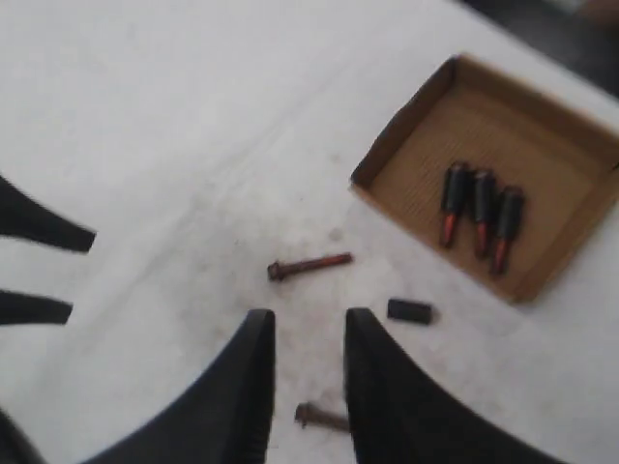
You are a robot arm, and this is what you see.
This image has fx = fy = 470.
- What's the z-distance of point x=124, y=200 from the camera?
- Depth: 474 mm.
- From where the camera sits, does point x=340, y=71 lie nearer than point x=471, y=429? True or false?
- false
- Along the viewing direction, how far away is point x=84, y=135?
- Close to 506 mm.
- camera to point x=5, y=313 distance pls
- 230 mm or so.
